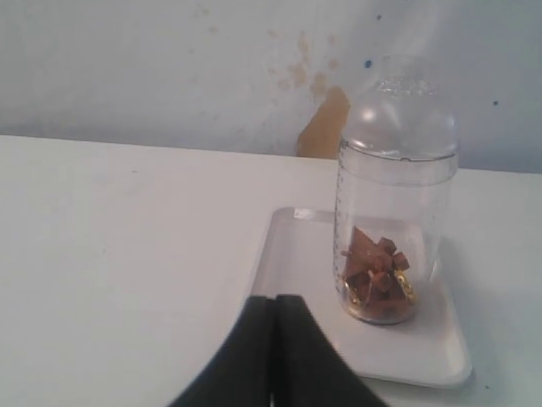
the point at <129, 321> z distance from camera (meters)	0.41
range to the point at <372, 386> (meters)	0.36
larger camera distance the point at <2, 120> or the point at <538, 403>	point at <2, 120>
d(the point at <372, 386>, the point at <116, 32>) (meters)	0.61
camera-to-point at <34, 100> distance (meters)	0.79
